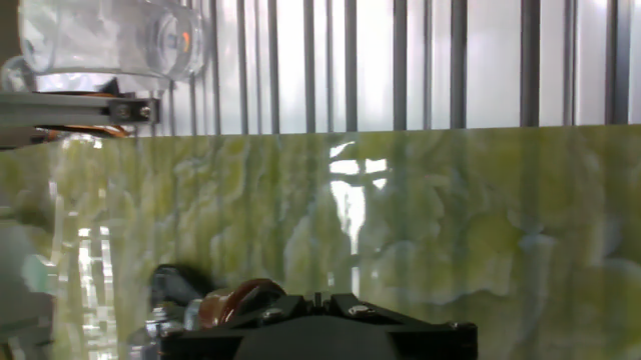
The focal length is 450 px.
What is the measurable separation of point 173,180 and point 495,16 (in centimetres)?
35.6

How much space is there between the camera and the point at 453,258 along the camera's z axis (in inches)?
10.86

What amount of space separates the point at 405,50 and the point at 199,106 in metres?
0.232

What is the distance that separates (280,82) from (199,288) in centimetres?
21.5

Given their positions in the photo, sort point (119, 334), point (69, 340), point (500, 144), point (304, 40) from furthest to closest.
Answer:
point (69, 340), point (119, 334), point (304, 40), point (500, 144)

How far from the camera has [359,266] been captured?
32.4 centimetres

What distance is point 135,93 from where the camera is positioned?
525mm

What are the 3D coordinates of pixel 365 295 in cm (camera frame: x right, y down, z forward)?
(3.0, 8.5, 32.3)

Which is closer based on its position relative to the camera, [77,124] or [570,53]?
[570,53]

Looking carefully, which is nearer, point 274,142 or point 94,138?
point 274,142

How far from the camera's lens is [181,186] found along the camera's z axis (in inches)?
18.62

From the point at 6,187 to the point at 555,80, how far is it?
744 mm

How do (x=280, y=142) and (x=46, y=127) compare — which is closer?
(x=280, y=142)

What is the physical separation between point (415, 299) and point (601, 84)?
0.164 m

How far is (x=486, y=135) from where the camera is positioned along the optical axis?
258mm

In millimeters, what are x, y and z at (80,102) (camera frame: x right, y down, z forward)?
(-251, -76, 470)

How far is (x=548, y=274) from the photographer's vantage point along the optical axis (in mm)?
241

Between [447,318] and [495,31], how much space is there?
17.2cm

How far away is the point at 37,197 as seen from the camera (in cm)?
69.1

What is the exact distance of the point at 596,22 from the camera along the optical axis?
0.221 m

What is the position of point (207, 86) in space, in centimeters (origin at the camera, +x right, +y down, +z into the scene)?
(-11.1, -8.6, 43.4)

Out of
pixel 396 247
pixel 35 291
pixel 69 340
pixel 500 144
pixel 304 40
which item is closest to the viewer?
pixel 500 144

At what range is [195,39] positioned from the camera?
1.403ft
